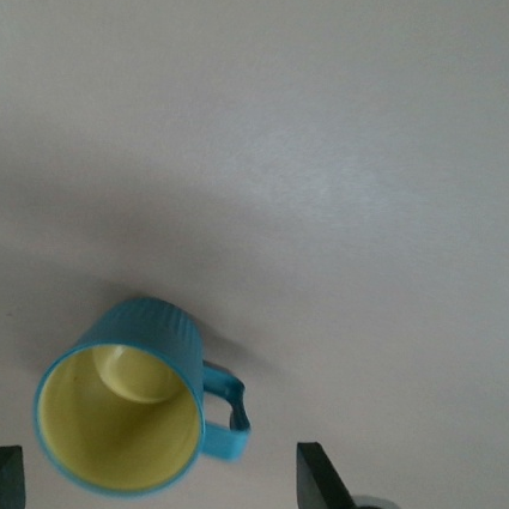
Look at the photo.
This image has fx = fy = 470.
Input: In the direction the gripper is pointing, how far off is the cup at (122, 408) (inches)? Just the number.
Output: 5.1
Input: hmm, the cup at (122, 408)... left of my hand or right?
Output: left
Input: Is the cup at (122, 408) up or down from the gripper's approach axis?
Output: down
